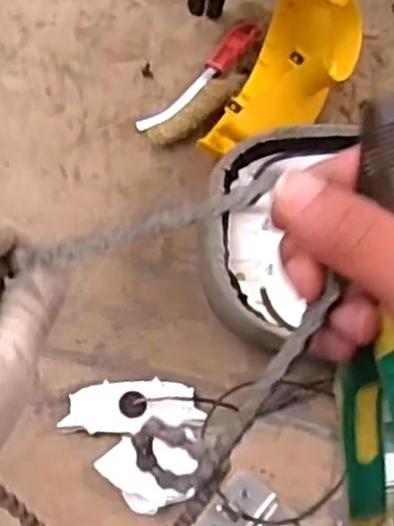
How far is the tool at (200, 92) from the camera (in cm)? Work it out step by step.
Edges: (151, 142), (263, 32)
True span across the view ≈ 20.7 cm
Span in pixels = √((263 − 151)² + (142 − 32)²) = 157 px
Focal length ≈ 760 px
Depth = focal length × true span ÷ span in pixels = 760 × 20.7 ÷ 157 = 100.2 cm
